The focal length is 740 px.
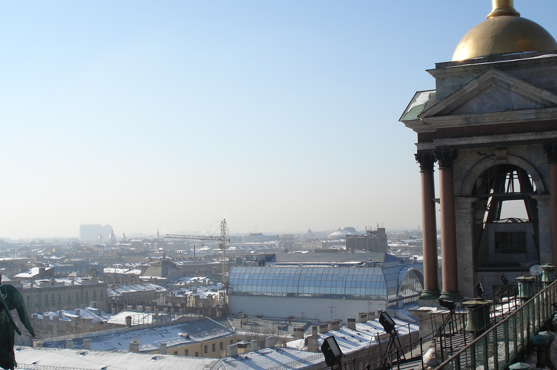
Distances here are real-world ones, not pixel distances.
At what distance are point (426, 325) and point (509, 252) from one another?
5865 mm

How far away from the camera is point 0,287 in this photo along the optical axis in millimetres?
14919

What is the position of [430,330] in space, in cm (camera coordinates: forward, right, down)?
(2574, 529, 508)

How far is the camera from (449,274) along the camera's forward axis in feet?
92.2

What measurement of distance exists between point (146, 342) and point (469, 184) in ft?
160

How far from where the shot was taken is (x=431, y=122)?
91.7ft

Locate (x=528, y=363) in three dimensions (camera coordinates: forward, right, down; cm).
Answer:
(1464, 496, 355)

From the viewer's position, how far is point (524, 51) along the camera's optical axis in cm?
2744

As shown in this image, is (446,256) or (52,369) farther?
(52,369)

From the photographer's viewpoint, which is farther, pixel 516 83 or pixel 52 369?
pixel 52 369

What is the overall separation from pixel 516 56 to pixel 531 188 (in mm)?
5577

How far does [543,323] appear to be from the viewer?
16.8m

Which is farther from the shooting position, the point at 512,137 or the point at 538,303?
the point at 512,137

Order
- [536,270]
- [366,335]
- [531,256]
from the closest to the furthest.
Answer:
[536,270] → [531,256] → [366,335]

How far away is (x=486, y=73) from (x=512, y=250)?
7461mm

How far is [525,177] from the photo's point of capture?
29.6 m

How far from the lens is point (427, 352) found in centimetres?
1837

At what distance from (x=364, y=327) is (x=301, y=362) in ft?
55.9

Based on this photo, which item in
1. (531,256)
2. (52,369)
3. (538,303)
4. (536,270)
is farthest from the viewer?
(52,369)

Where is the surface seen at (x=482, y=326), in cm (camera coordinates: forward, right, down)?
(1667, 460, 320)

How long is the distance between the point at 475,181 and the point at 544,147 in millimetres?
2859

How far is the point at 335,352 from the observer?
14.3 meters

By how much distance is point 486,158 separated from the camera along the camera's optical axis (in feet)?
91.1
